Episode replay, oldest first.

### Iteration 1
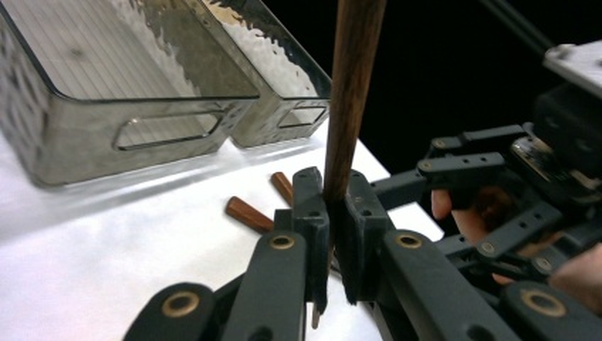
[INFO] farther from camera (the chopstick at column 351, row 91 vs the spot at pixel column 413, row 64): the spot at pixel column 413, row 64

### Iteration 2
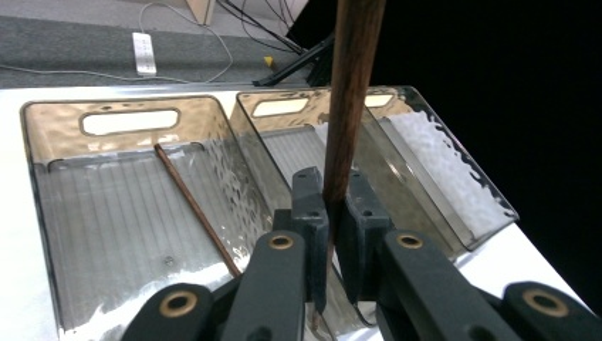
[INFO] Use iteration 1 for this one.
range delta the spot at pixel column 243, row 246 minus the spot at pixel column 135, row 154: 0.04 metres
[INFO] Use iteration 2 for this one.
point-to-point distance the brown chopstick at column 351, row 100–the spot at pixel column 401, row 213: 0.34 metres
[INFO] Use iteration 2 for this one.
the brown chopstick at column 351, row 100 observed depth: 0.07 metres
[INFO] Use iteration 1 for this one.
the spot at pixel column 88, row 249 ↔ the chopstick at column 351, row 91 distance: 0.19 metres
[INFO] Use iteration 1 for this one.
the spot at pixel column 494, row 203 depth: 0.21 metres
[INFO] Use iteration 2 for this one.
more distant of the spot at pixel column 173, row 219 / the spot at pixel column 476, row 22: the spot at pixel column 476, row 22
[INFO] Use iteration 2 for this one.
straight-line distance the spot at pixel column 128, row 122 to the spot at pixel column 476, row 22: 0.99 metres
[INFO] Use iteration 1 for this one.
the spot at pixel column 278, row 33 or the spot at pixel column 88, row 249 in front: the spot at pixel column 88, row 249
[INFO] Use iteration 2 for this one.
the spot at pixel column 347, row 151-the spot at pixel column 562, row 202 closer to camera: the spot at pixel column 347, row 151
